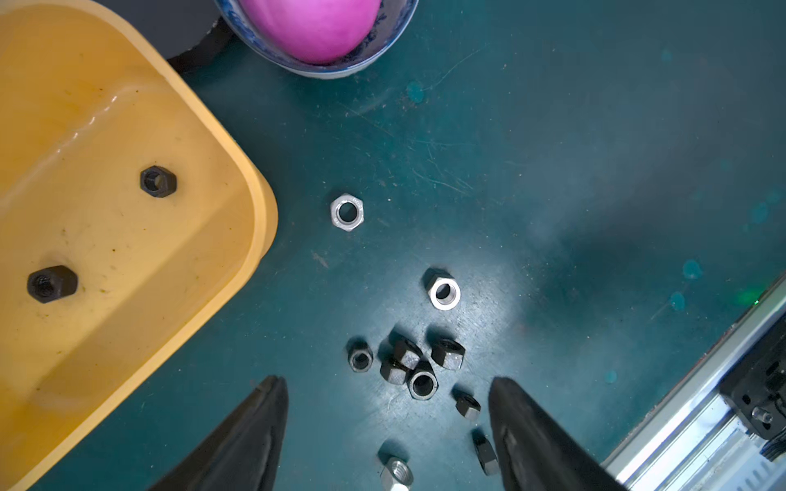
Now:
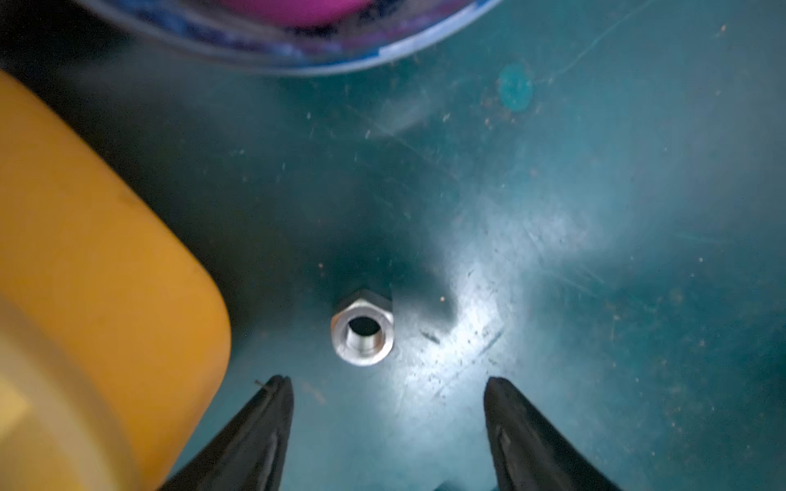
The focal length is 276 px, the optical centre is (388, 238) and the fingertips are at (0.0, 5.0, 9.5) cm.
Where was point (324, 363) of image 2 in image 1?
[326, 235]
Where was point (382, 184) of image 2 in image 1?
[354, 139]
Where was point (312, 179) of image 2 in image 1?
[319, 136]
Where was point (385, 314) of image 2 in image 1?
[359, 201]
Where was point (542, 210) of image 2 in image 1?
[435, 151]
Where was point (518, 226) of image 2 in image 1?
[424, 159]
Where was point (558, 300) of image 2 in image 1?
[450, 199]
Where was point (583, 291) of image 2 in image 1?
[463, 193]
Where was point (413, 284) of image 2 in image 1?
[373, 191]
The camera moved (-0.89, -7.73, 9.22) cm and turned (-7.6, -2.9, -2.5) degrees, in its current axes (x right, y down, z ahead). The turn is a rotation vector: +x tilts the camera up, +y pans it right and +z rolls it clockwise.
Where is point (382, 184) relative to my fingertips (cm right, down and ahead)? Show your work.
Match in image 1: (354, 139)
Lens distortion: small, but non-square pixels can throw off triangulation
Depth: about 10.0 cm
Right of the camera: about -0.2 cm
Down from the camera: about -1.8 cm
Offset = (right, down, depth) - fingertips = (-0.2, -1.8, 10.0) - (0.0, 5.0, 9.5) = (-0.2, -6.8, 0.5) cm
Would closing now pinch that exact spot? no
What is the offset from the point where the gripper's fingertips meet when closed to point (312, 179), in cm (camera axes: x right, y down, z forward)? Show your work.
Match in image 1: (319, 136)
Lens distortion: small, but non-square pixels can throw off triangulation
Depth: about 9.9 cm
Right of the camera = (x - centre x) * depth / focal length = (312 - 388) * 9.9 / 276 = -2.7 cm
Down from the camera = (y - centre y) * depth / focal length = (179 - 238) * 9.9 / 276 = -2.1 cm
Offset = (right, down, depth) - fingertips = (-2.7, -2.1, 9.9) - (0.0, 5.0, 9.5) = (-2.7, -7.1, 0.4) cm
Would closing now pinch that exact spot? no
